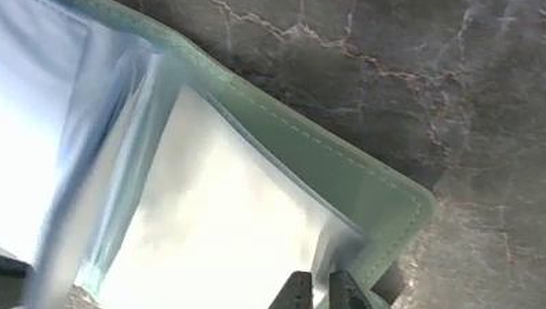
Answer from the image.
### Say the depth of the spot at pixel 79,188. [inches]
7.0 inches.

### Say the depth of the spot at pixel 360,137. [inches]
5.9 inches.

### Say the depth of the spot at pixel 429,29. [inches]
5.2 inches.

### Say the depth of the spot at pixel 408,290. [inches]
6.5 inches.

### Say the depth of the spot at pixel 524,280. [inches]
6.0 inches.

